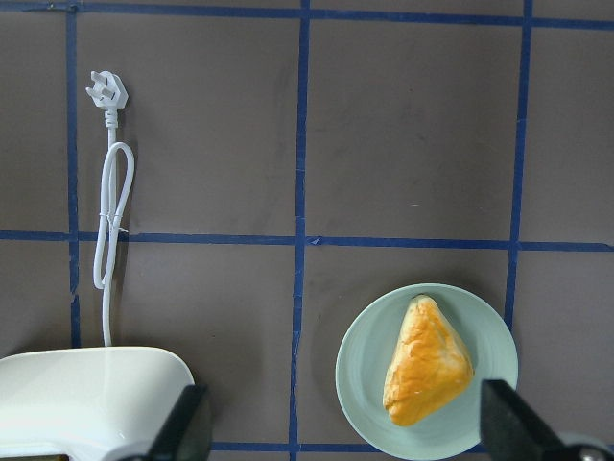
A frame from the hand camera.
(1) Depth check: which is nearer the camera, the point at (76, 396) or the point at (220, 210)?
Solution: the point at (76, 396)
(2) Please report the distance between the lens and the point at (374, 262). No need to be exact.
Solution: 49 cm
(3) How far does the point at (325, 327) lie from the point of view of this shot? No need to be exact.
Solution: 50 cm
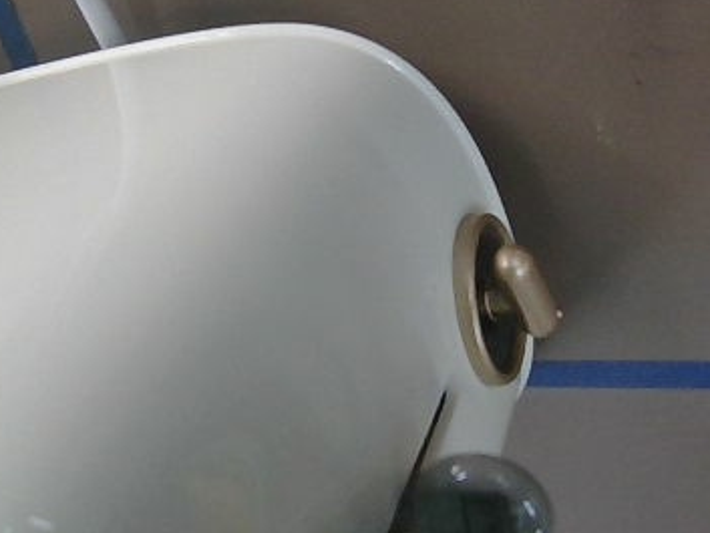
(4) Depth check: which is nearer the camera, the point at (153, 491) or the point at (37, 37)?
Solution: the point at (153, 491)
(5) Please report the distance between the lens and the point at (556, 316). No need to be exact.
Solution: 21 cm
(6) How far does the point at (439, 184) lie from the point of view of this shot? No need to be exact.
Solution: 20 cm
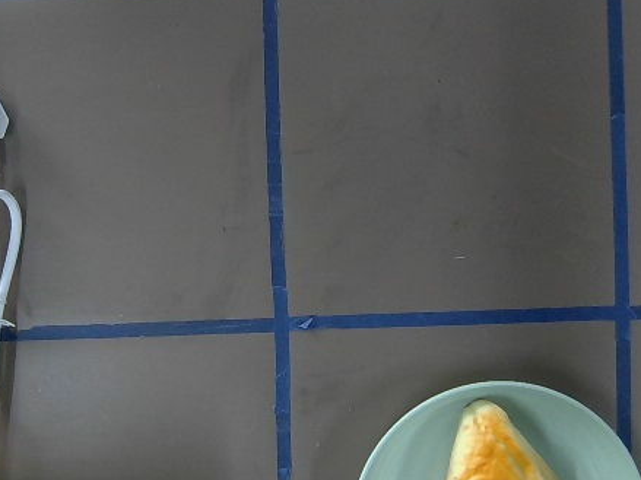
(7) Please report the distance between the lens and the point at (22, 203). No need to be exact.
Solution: 46 cm
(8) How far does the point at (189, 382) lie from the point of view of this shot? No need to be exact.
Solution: 47 cm
